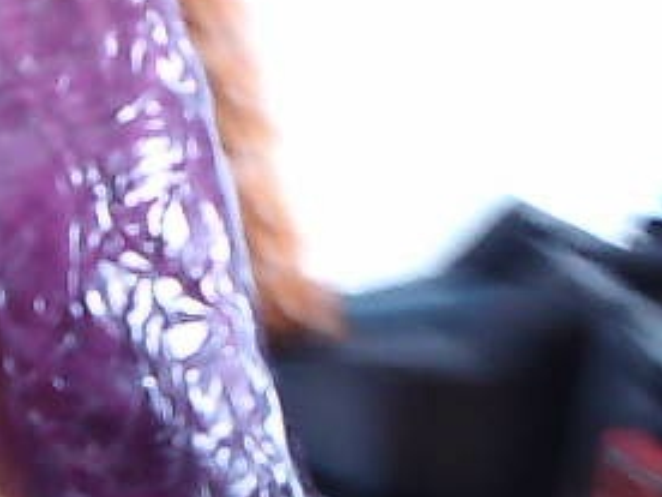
Q1. how far away is pixel (231, 164) from the camera in this shot
In inches, please. Use a full sentence.
A1. Seen from the camera, pixel (231, 164) lies at a depth of 9.1 in.

Q2. What is the Euclidean distance between pixel (147, 92) and pixel (157, 442)? In inches, please. Use a full sentence.
A2. The Euclidean distance from pixel (147, 92) to pixel (157, 442) measures 1.4 in.

Q3. Please report the distance between the lens and pixel (171, 262). In inches, please. Use a full sentence.
A3. In camera coordinates, pixel (171, 262) has a depth of 4.2 in.

Q4. Order pixel (147, 92) and pixel (221, 30) by distance to the camera: which is closest? Use a full sentence.
A4. Of pixel (221, 30) and pixel (147, 92), the one nearer the lens is pixel (147, 92).

Q5. I need to know if pixel (157, 442) is closer than 9 in to the camera. True or false?
A5. True

Q6. Which one is closer up, pixel (202, 438) or pixel (255, 97)? Use a full sentence.
A6. In this photo, of pixel (202, 438) and pixel (255, 97), the one closer to the camera is pixel (202, 438).

Q7. So how far is pixel (231, 164) from pixel (171, 262)? In inches, please. Use a full sentence.
A7. The straight-line distance between pixel (231, 164) and pixel (171, 262) is 5.0 in.

Q8. How far off is pixel (255, 97) from pixel (202, 438)? In inches, please. Use a full sentence.
A8. The estimated distance from pixel (255, 97) to pixel (202, 438) is 6.1 in.

